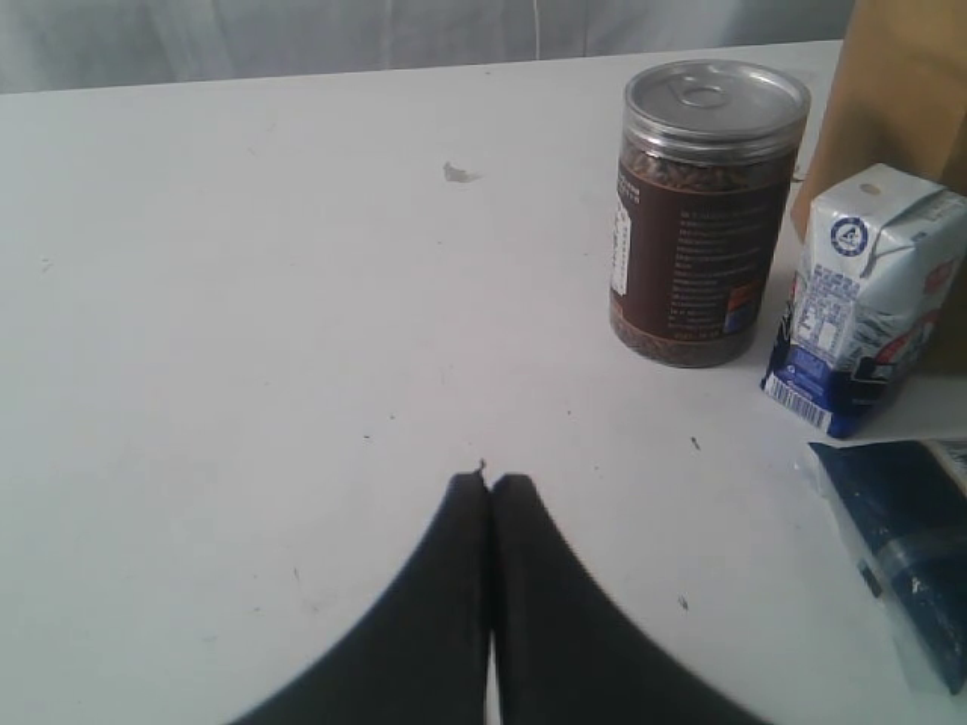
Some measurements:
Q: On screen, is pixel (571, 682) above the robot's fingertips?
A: no
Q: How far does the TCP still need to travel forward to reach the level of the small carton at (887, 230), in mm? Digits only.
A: 152
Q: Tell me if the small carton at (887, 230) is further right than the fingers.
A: yes
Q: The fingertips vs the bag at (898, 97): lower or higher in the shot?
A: lower
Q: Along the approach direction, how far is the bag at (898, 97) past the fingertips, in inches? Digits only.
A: 8.2
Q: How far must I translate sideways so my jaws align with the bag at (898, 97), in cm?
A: right 16.3
